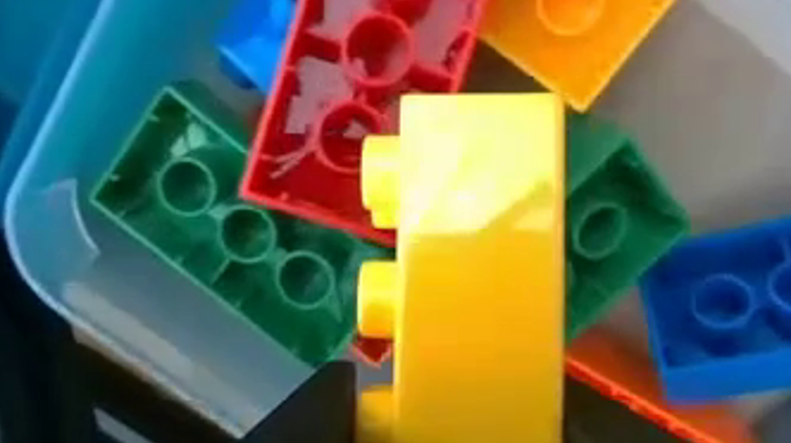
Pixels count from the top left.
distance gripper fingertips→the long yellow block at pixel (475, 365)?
about 2.6 cm
